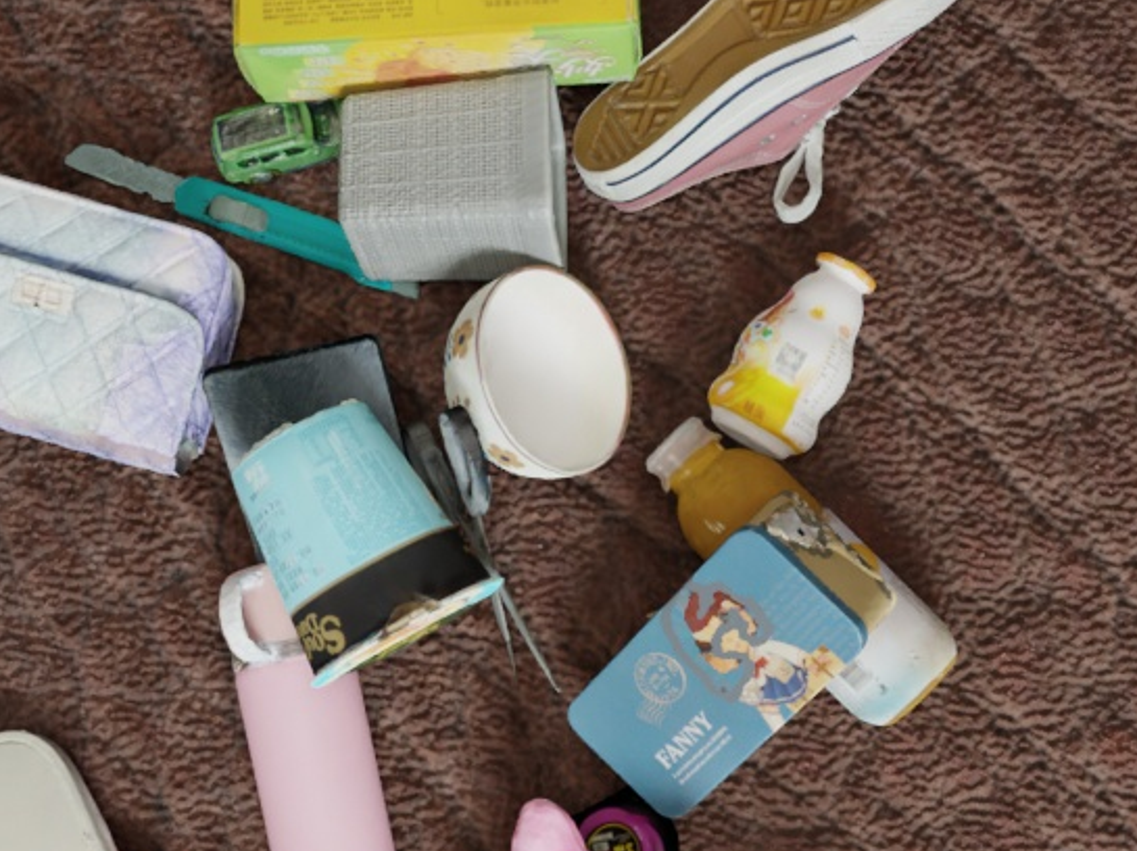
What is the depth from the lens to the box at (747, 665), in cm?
98.1
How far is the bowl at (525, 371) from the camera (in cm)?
102.4
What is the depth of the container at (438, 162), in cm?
102.6
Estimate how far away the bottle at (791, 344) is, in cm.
102.3
